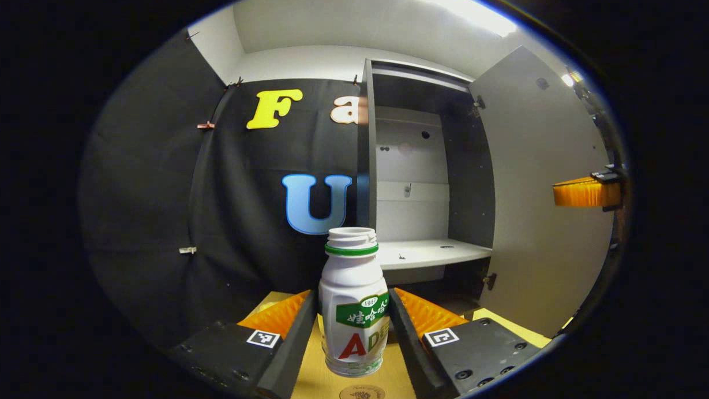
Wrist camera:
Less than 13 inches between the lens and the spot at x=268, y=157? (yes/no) No
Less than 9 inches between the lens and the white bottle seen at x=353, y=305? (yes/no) Yes
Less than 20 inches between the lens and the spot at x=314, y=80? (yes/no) No
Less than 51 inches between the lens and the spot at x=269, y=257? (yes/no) Yes
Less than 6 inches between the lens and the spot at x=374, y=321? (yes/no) Yes
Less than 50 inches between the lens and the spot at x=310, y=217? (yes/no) Yes
